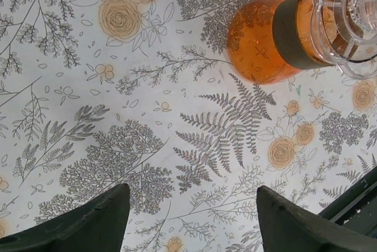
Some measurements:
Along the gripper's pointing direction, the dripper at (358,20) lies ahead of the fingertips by 10.3 cm.
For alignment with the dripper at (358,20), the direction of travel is right.
